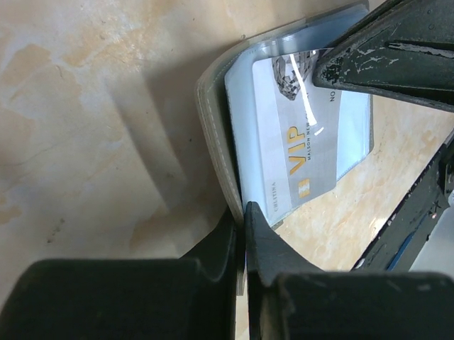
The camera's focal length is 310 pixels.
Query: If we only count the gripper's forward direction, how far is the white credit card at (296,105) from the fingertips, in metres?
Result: 0.043
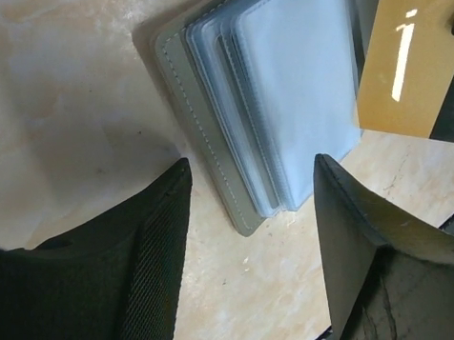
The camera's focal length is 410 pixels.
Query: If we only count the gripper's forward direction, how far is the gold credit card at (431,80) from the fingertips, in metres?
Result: 0.037
